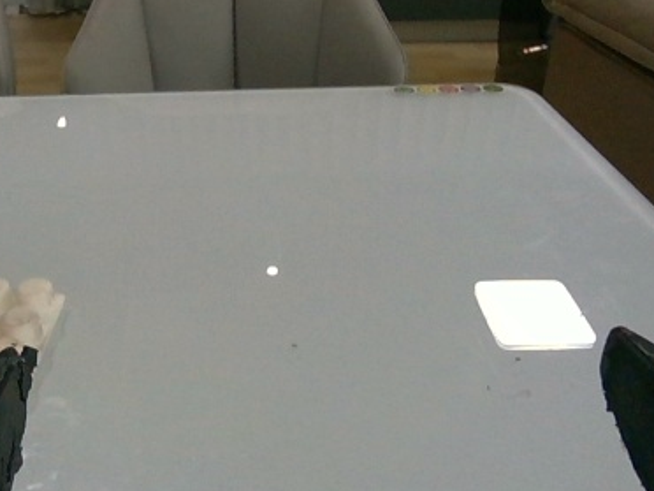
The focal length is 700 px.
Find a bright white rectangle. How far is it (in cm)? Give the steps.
Location: (530, 312)
Edge pixels: (484, 315), (582, 315)
Apparent size = 582 - 484 = 98 px
Actual size ~ 7.3 cm
Depth = focal length * actual size / apparent size = 700 * 7.3 / 98 = 52.1 cm
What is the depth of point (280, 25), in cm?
93.7
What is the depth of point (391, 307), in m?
0.523
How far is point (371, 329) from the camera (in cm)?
50.2
